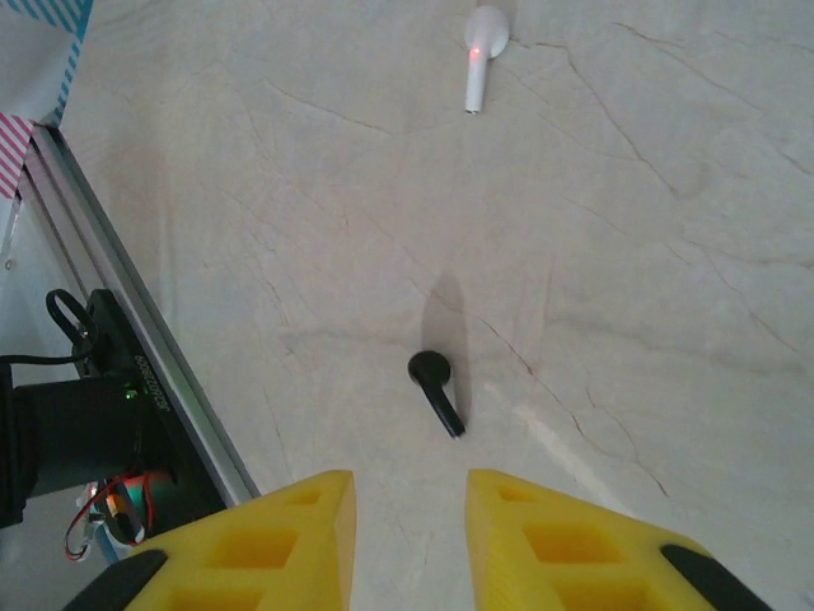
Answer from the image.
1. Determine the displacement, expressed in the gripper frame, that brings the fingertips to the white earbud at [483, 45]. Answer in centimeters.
Measured from the fingertips in the gripper's frame, the white earbud at [483, 45] lies 2.5 cm to the right, 7.8 cm up and 11.9 cm forward.
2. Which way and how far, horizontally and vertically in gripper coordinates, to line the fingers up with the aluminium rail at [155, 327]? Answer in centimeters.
It's 15.8 cm to the left and 7.8 cm down in the gripper's frame.
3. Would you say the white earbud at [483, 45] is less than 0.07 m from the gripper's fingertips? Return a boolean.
False
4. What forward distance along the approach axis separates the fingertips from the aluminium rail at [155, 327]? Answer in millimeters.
208 mm ahead.
